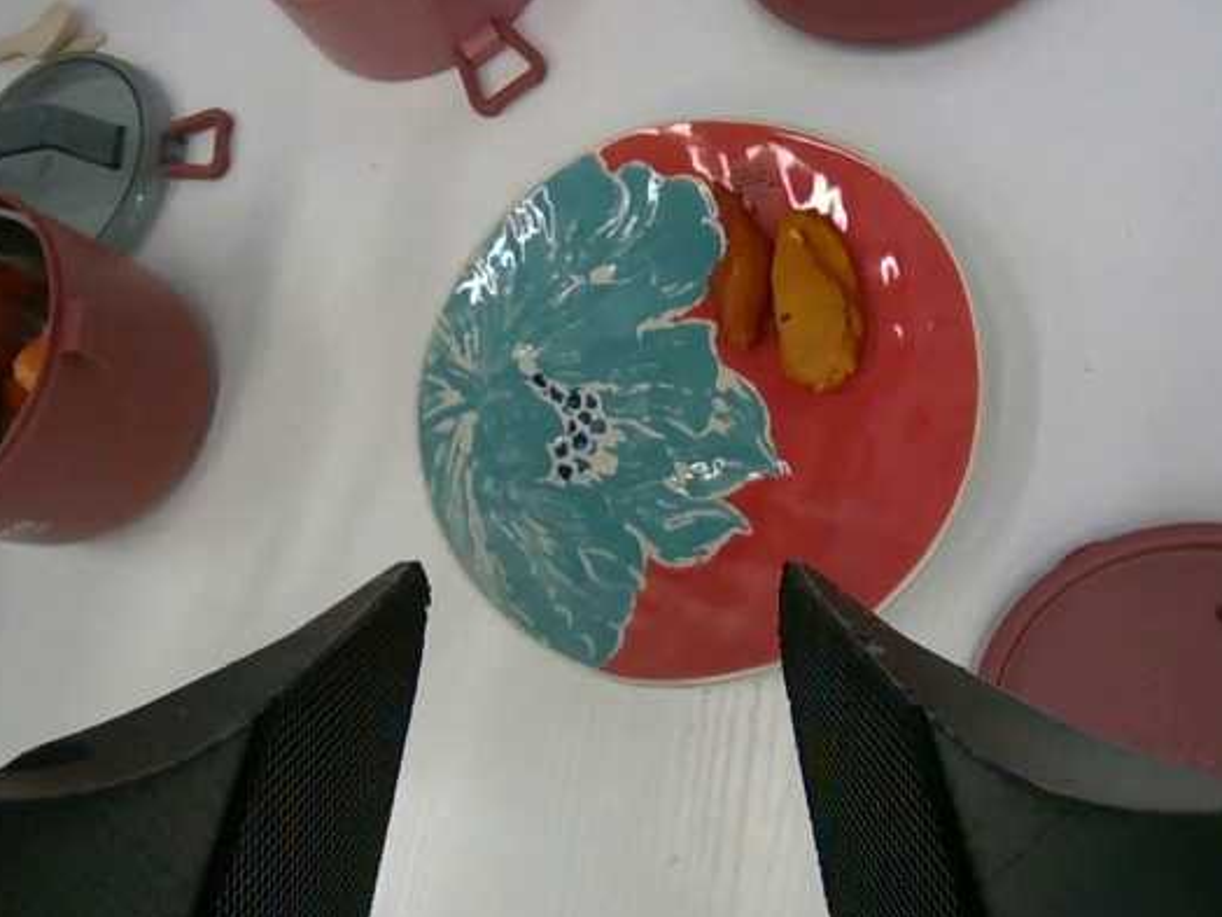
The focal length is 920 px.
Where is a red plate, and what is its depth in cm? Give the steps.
Pixel: (899, 467)
Endpoints: (443, 531), (954, 265)
Span in the image = √((954 - 443)² + (531 - 265)²) = 576 px
Real span ≈ 20.9 cm
Distance from the camera = focal length · real span / span in the image = 920 · 20.9 / 576 = 33.4 cm
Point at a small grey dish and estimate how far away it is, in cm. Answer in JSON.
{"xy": [71, 129], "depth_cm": 45.4}
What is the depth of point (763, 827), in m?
0.317
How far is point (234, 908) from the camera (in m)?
0.074
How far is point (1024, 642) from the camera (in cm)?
30.0
